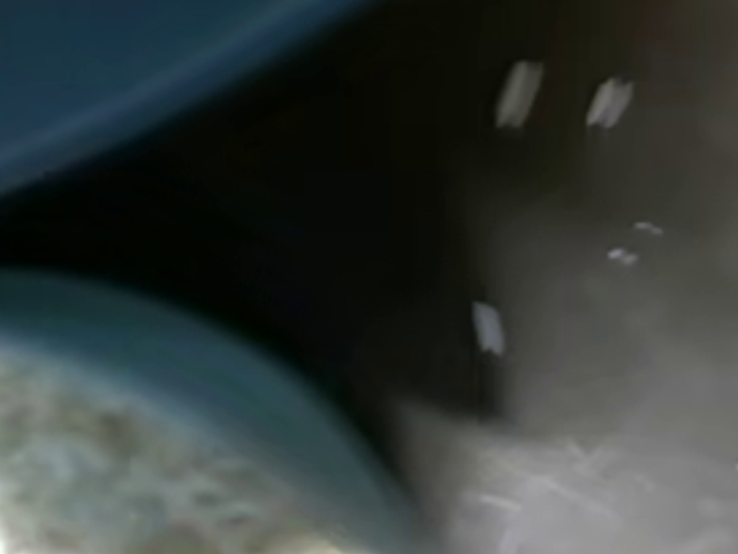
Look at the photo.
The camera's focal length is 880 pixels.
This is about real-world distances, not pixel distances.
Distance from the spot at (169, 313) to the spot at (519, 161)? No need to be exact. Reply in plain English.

Just about 0.04m.

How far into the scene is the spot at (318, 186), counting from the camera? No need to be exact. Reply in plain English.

I'd say 0.10m.

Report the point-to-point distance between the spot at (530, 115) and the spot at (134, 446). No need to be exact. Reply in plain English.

About 0.06m.

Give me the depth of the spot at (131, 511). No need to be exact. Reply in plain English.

About 0.11m.

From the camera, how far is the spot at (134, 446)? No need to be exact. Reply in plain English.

It's 0.10m away.

